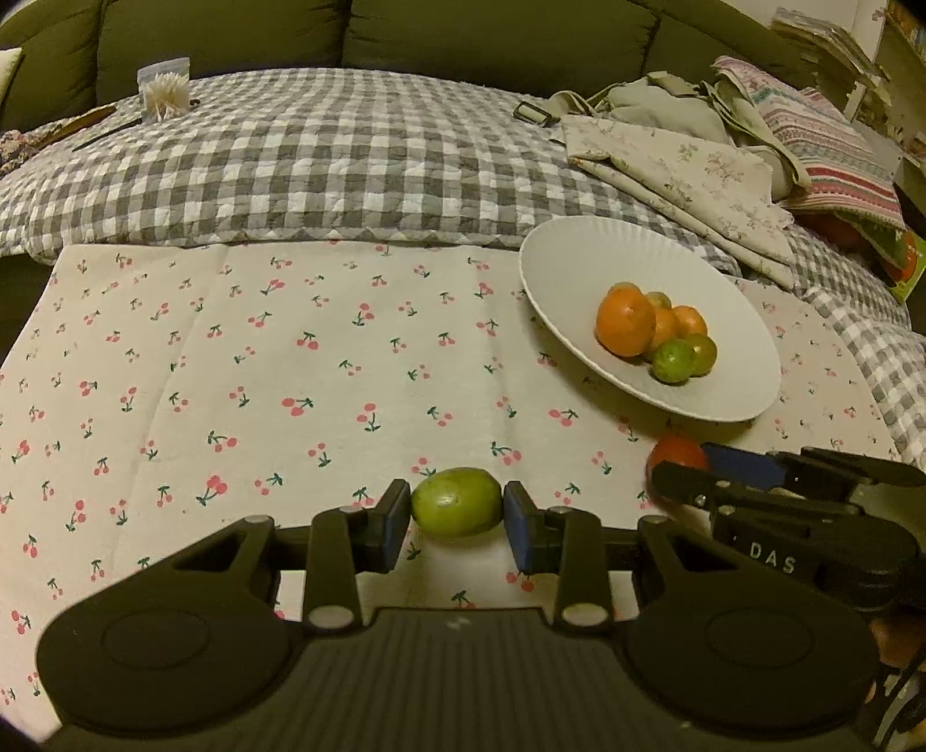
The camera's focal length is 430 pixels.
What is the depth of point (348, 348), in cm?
25.4
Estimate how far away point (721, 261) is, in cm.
34.8
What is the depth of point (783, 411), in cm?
27.9
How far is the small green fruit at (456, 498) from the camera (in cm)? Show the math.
Real size ≈ 2.5 cm
Edges: (452, 468), (461, 536)
Apparent size = sqrt((461 - 452)^2 + (536 - 468)^2) = 69 px
Distance from the camera = focal length * real size / apparent size = 430 * 2.5 / 69 = 15.6 cm
